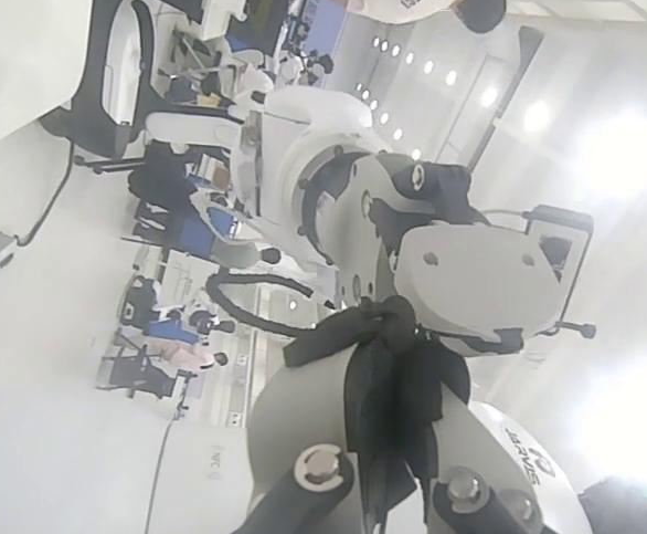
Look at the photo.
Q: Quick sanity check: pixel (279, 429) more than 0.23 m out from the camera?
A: nope
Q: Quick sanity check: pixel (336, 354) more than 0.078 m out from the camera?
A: yep
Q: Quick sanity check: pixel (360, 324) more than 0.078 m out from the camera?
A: yep
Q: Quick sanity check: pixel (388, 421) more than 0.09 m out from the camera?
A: yep
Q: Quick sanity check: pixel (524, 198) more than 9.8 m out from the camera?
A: nope
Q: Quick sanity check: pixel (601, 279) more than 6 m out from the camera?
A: nope
